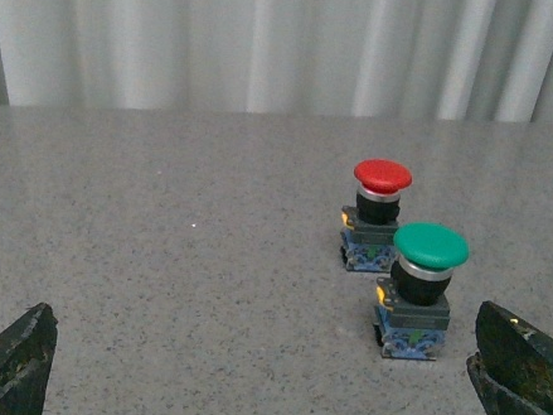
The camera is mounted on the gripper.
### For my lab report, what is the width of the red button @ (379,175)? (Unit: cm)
Somewhere near 3.6 cm.

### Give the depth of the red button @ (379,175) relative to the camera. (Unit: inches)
Maybe 13.3 in.

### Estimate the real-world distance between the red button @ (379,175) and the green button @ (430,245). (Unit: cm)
8.8 cm

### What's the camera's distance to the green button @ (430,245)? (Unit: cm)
It's 26.0 cm away.

